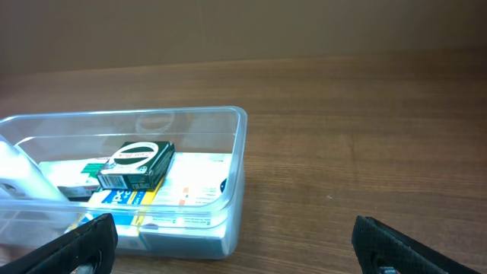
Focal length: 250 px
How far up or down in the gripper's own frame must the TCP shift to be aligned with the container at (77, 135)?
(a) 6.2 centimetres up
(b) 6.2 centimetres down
(b) 6.2 centimetres down

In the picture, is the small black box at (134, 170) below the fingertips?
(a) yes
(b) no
(b) no

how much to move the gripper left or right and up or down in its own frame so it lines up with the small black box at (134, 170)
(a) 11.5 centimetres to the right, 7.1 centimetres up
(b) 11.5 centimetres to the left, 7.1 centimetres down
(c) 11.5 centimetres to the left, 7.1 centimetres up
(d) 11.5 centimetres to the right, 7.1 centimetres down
(b) 11.5 centimetres to the left, 7.1 centimetres down

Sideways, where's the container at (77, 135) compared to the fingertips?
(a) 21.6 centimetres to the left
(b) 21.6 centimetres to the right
(a) 21.6 centimetres to the left

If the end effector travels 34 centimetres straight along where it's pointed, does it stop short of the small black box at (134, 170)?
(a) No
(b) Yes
(a) No

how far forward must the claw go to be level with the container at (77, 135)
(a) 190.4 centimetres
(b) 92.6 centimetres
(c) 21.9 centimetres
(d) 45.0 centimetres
(c) 21.9 centimetres

